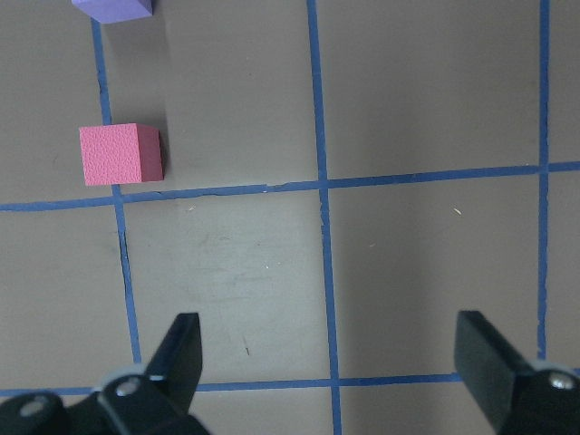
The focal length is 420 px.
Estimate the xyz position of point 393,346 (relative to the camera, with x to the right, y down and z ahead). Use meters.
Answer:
(0.113, 0.153, 0.496)

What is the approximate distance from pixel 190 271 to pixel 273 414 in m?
0.202

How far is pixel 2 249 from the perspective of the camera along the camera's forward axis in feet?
1.665

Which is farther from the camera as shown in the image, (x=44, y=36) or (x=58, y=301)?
(x=58, y=301)

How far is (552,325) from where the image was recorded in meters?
0.481

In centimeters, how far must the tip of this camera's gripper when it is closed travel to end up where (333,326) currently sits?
35.1

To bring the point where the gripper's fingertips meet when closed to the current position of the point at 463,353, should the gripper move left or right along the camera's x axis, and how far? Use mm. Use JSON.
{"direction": "right", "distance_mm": 42}

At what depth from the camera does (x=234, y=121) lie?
471mm

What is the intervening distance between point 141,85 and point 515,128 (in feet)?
1.346

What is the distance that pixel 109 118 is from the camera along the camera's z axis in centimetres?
47.8

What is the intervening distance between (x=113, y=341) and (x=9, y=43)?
36.4 centimetres

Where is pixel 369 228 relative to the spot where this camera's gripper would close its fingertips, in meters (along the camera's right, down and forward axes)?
(0.070, -0.024, 0.319)

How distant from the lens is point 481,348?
122 millimetres

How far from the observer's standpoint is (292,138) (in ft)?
1.539

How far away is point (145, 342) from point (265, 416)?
0.172 m

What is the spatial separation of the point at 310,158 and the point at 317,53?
0.112 meters

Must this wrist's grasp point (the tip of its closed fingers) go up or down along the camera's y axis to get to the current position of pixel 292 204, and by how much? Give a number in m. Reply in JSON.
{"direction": "up", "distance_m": 0.052}

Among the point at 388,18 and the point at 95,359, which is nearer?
the point at 388,18

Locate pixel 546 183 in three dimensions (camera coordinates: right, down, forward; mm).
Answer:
(271, -36, 460)

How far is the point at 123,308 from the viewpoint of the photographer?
509 mm

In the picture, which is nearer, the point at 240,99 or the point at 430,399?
the point at 240,99

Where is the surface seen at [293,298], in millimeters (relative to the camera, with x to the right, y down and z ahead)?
(-5, 96, 495)

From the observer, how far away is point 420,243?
47.7 centimetres

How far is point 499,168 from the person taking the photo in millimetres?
460

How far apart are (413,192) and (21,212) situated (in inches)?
17.99
